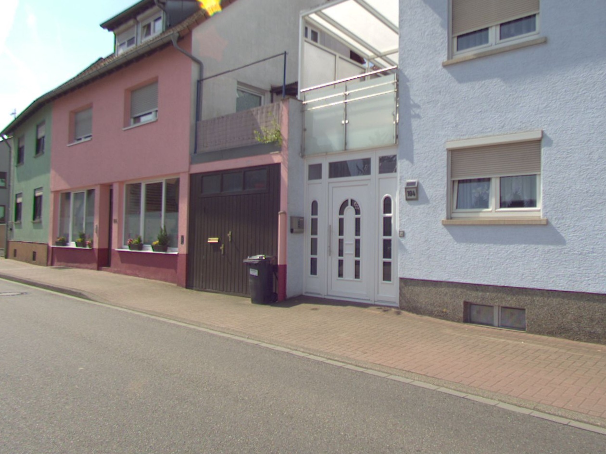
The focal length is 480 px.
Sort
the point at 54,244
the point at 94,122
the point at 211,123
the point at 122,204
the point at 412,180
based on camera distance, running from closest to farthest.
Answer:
1. the point at 412,180
2. the point at 211,123
3. the point at 122,204
4. the point at 94,122
5. the point at 54,244

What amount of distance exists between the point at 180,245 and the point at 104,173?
489cm

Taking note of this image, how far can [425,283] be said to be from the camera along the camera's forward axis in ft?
25.9

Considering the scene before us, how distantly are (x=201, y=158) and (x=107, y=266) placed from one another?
5.68 metres

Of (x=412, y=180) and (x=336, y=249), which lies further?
(x=336, y=249)

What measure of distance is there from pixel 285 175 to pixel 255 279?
210 cm

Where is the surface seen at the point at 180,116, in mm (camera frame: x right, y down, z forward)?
(-3089, -2716, 12305)

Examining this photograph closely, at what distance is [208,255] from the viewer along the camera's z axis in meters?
11.5

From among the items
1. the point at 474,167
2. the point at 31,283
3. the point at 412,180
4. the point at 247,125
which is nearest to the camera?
the point at 474,167

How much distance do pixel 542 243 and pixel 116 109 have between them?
12684 mm

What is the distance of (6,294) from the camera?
35.5ft

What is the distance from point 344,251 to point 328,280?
68cm

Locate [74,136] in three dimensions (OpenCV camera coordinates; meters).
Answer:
(-8.05, -3.12, 17.46)

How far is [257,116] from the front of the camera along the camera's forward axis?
34.3 feet

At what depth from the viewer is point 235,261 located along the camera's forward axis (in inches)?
422

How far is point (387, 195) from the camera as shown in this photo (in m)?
8.58

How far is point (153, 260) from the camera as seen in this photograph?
1318 centimetres

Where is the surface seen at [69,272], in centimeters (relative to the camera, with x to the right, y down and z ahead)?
(-689, 131, 1481)

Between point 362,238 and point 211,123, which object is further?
point 211,123

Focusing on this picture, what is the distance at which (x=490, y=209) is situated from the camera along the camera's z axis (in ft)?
23.8

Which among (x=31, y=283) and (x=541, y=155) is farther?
(x=31, y=283)

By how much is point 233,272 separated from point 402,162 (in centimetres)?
458

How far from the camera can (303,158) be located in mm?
9835
